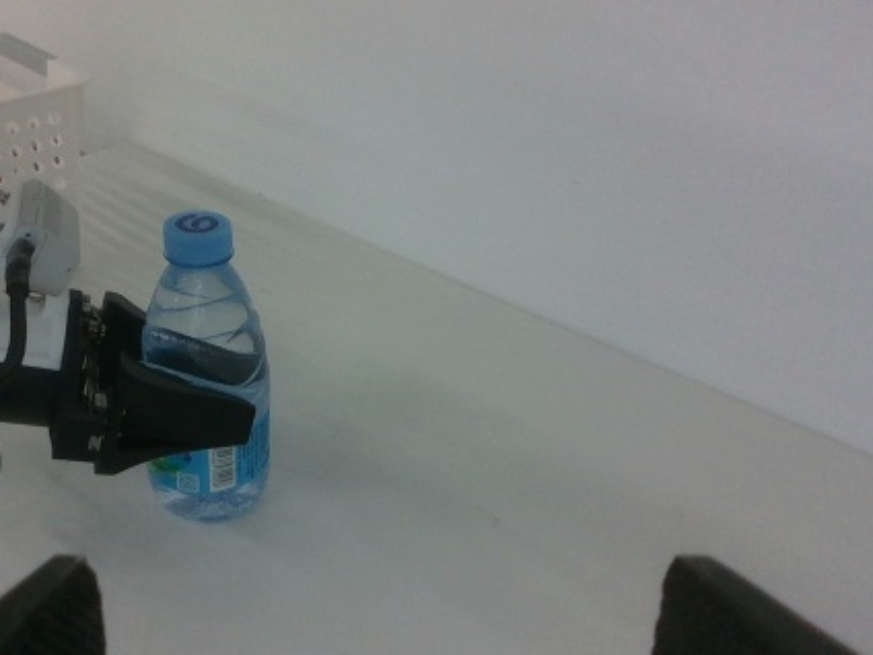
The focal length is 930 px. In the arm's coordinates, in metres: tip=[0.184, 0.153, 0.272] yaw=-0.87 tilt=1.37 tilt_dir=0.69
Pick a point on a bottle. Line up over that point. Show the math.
Bottle: pixel (208, 369)
Where the gripper would land: below the picture
Gap right in the picture ≈ -0.059 m
Gap up in the picture ≈ 0.293 m
Picture right, in the arm's axes = (cos(yaw), sin(yaw)) = (cos(-0.87), sin(-0.87)) = (0.645, -0.764)
Picture up, in the arm's axes = (-sin(yaw), cos(yaw)) = (0.764, 0.645)
Move = gap right × picture right + gap up × picture up = -0.059 × (0.645, -0.764) + 0.293 × (0.764, 0.645) = (0.186, 0.234) m
Target = tip + move = (0.184, 0.153) + (0.186, 0.234) = (0.370, 0.387) m
Length of the move = √(0.186² + 0.234²) = 0.299 m
Lined up before moving (within 0.02 m)? 0.299 ≥ 0.02, so no
